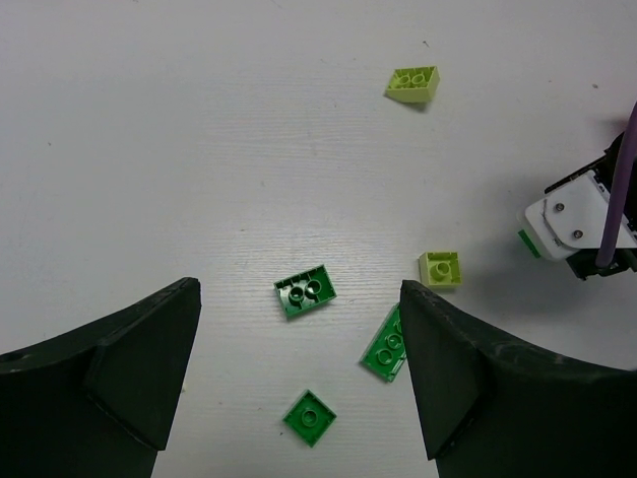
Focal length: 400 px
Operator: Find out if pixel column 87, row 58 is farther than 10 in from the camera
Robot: Yes.
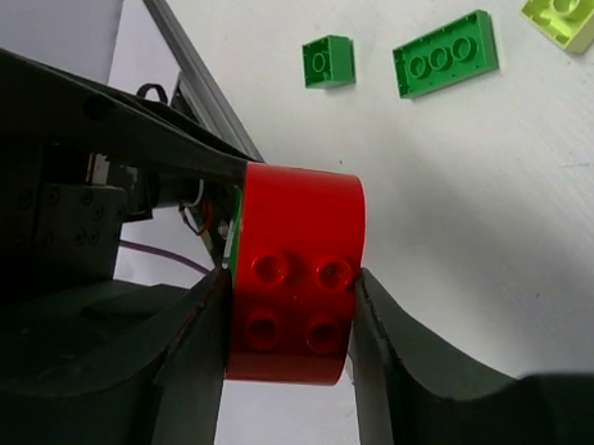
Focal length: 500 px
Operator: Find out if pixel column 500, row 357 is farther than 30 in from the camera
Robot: No.
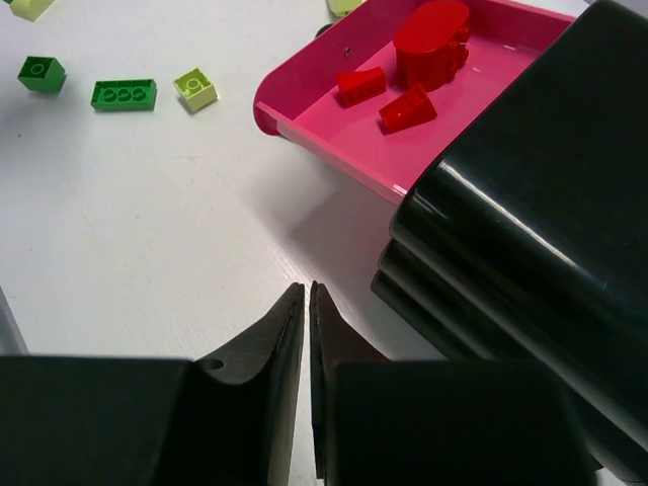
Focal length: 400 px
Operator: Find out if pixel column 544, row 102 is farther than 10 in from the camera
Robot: No.
